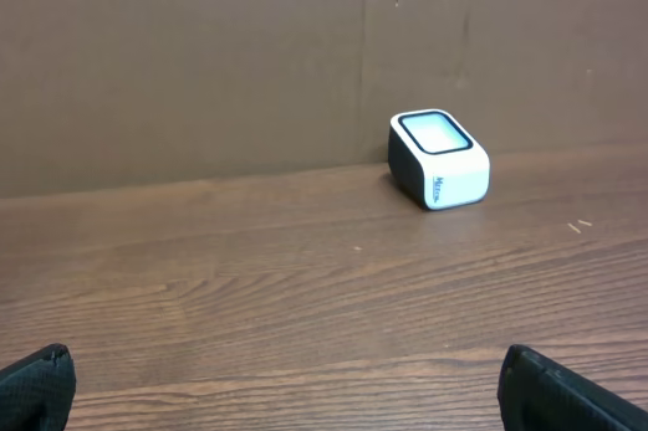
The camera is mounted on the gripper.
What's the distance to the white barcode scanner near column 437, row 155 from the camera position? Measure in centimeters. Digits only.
47.4
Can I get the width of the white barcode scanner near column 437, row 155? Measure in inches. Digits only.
4.8
